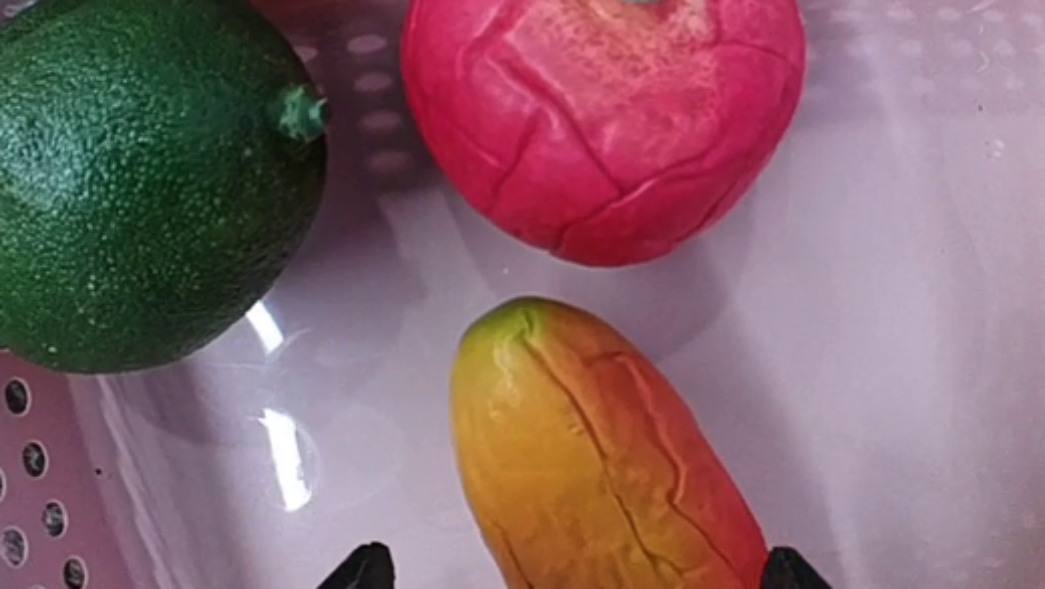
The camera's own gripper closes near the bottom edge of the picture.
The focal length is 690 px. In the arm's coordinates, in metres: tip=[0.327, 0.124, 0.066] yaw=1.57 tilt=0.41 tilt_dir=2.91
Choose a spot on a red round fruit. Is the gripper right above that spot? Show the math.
Red round fruit: pixel (603, 63)
Spot straight below the gripper: (575, 576)
Offset right in the image ≈ 0.003 m
Offset up in the image ≈ 0.072 m
Image right, in the arm's axes = (cos(yaw), sin(yaw)) = (cos(1.57), sin(1.57)) = (0.001, 1.000)
Image up, in the arm's axes = (-sin(yaw), cos(yaw)) = (-1.000, 0.001)
Move = offset right × image right + offset up × image up = 0.003 × (0.001, 1.000) + 0.072 × (-1.000, 0.001) = (-0.072, 0.003) m
Goal = tip + move = (0.327, 0.124) + (-0.072, 0.003) = (0.255, 0.127) m
Length of the move = √((-0.072)² + 0.003²) = 0.072 m
Lined up (within 0.02 m)? 0.072 ≥ 0.02, so no
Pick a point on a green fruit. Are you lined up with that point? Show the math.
Green fruit: pixel (139, 123)
Spot straight below the gripper: (575, 576)
Offset right in the image ≈ -0.056 m
Offset up in the image ≈ 0.067 m
Image right, in the arm's axes = (cos(yaw), sin(yaw)) = (cos(1.57), sin(1.57)) = (0.001, 1.000)
Image up, in the arm's axes = (-sin(yaw), cos(yaw)) = (-1.000, 0.001)
Move = offset right × image right + offset up × image up = -0.056 × (0.001, 1.000) + 0.067 × (-1.000, 0.001) = (-0.067, -0.056) m
Goal = tip + move = (0.327, 0.124) + (-0.067, -0.056) = (0.260, 0.068) m
Length of the move = √((-0.067)² + (-0.056)²) = 0.087 m
Lined up (within 0.02 m)? 0.087 ≥ 0.02, so no
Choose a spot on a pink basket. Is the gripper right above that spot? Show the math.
Pink basket: pixel (947, 344)
Spot straight below the gripper: (575, 576)
Offset right in the image ≈ 0.097 m
Offset up in the image ≈ 0.022 m
Image right, in the arm's axes = (cos(yaw), sin(yaw)) = (cos(1.57), sin(1.57)) = (0.001, 1.000)
Image up, in the arm's axes = (-sin(yaw), cos(yaw)) = (-1.000, 0.001)
Move = offset right × image right + offset up × image up = 0.097 × (0.001, 1.000) + 0.022 × (-1.000, 0.001) = (-0.022, 0.097) m
Goal = tip + move = (0.327, 0.124) + (-0.022, 0.097) = (0.305, 0.221) m
Length of the move = √((-0.022)² + 0.097²) = 0.099 m
Lined up (within 0.02 m)? 0.099 ≥ 0.02, so no
